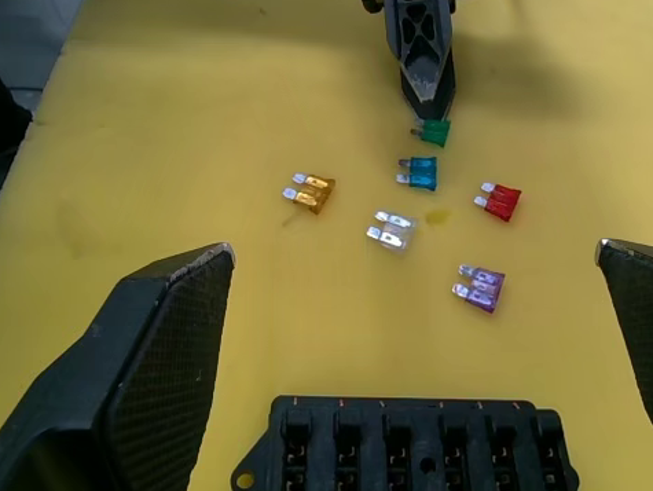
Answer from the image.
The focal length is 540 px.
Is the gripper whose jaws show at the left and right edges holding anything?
No, nothing is between its jaws
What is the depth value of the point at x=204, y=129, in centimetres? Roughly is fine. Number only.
25
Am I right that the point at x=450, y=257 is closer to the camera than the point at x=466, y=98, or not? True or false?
True.
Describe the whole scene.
Several small blade fuses in different colours are spread out on a yellow surface, with a black fuse holder in front of them. Dark gripper jaws show at the left and right edges, and another black gripper or tool reaches in from the top, with its tip at a green fuse.
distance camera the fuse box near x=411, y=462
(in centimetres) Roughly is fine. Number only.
16
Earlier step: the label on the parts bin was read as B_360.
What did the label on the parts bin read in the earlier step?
B_360
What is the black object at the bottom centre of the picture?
A fuse box
